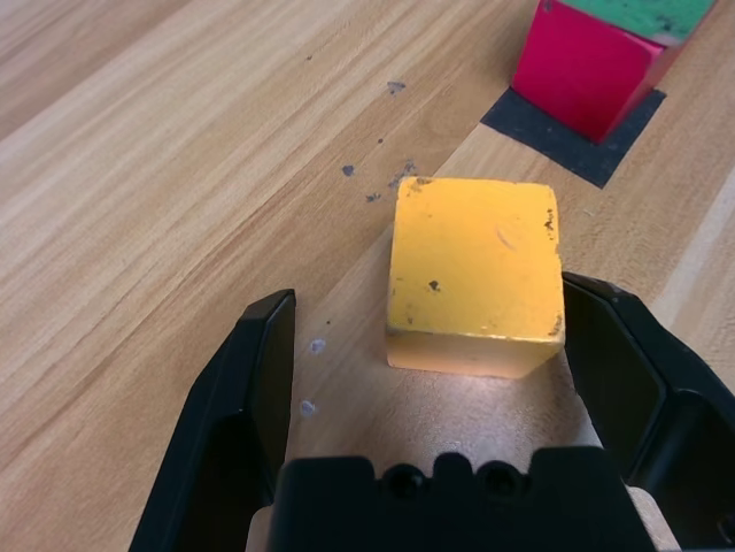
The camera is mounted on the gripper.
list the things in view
A yellow block, a red block, a green block, a dark square patch, black gripper jaws and a wood-grain surface.
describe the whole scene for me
A black two-jaw gripper is open around a worn yellow block on a wood-grain surface. Behind it, a red block with a green one on top sits on a dark square patch. The surface has a few chips and marks.
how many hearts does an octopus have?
Three hearts
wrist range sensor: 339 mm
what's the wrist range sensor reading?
The wrist range sensor reads 339 mm.
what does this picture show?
It shows a yellow block between the open jaws of a black gripper, with more coloured blocks in the top right corner.
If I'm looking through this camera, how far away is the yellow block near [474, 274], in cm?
Approximately 9.9cm.
